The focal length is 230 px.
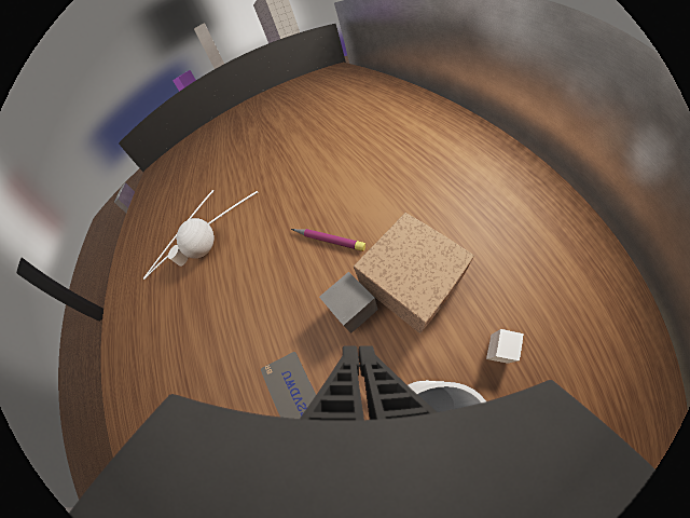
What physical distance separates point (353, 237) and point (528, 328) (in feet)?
0.861

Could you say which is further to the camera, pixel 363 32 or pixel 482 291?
pixel 363 32

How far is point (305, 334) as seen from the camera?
270 millimetres

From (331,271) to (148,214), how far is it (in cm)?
66.0

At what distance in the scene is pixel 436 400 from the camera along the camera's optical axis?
19.9cm

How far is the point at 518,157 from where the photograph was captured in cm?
34.0

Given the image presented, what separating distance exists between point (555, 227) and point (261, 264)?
1.526 ft

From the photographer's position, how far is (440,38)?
379 millimetres

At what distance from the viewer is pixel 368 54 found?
2.312 feet

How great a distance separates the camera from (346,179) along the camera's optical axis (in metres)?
0.386

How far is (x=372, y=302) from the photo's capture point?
23.6 cm

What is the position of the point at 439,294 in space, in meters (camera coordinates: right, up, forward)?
(0.089, -0.033, 0.206)

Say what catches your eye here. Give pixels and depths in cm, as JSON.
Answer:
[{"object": "box", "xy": [413, 270], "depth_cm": 22.3}, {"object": "cap", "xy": [177, 256], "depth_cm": 35.9}, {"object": "card", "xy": [289, 385], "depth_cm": 24.1}, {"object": "ball", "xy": [195, 237], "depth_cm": 32.5}, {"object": "block", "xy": [349, 302], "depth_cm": 23.4}, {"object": "marker", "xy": [332, 239], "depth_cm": 31.6}]

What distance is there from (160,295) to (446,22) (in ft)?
2.957

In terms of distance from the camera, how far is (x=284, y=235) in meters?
0.353

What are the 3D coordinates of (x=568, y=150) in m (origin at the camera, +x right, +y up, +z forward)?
(0.443, 0.214, 0.273)

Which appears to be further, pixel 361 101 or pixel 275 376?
pixel 361 101

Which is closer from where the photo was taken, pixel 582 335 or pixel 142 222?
pixel 582 335
